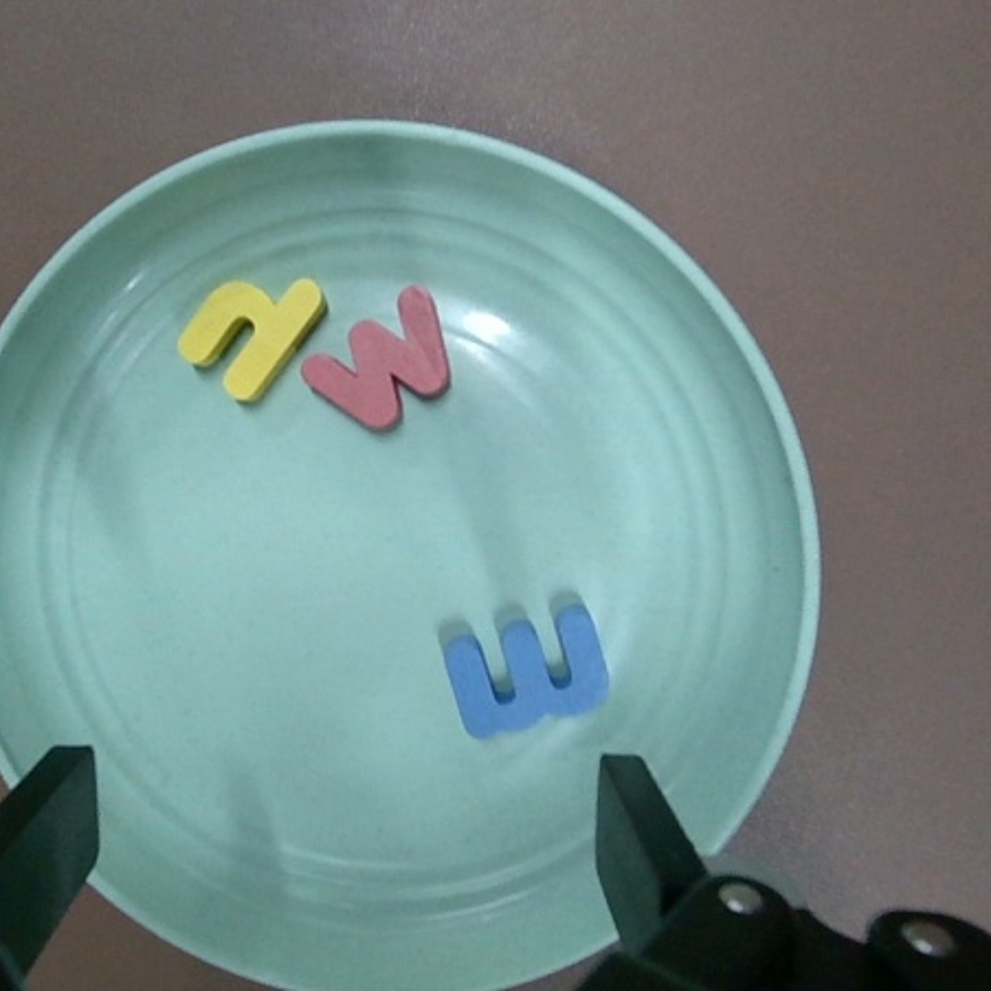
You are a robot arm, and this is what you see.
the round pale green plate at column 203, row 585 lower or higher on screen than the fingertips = higher
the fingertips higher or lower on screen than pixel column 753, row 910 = higher
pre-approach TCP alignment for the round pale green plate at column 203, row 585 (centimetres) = left by 4, up by 3
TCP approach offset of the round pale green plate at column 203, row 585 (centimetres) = 6
